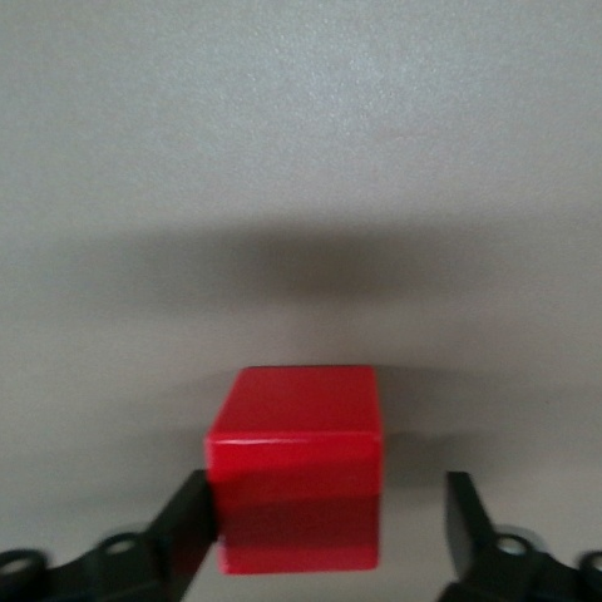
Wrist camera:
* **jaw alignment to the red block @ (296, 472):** left: 8 millimeters and up: 18 millimeters
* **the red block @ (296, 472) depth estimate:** 136 millimeters
